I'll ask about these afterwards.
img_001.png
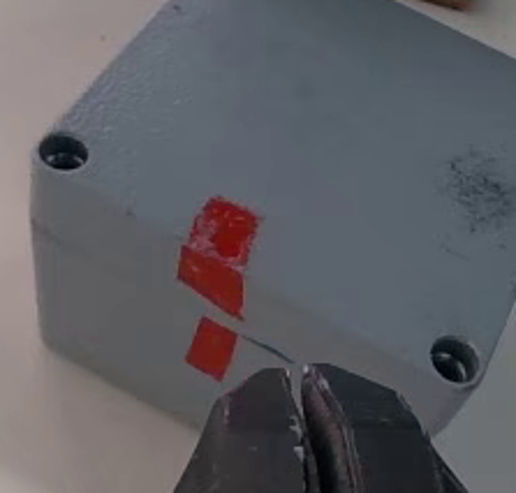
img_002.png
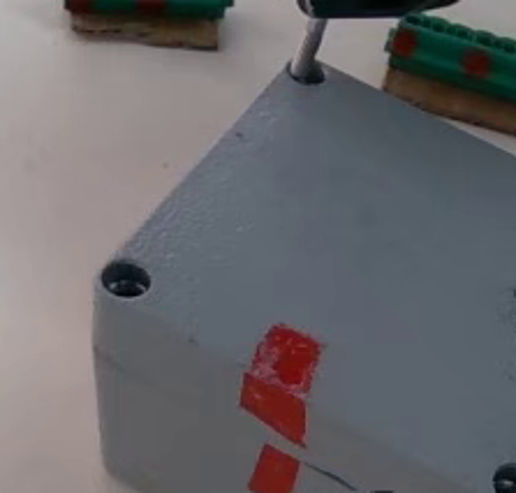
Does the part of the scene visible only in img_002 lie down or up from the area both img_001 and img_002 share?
up
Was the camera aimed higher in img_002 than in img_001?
yes
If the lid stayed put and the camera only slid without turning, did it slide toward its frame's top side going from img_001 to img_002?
yes
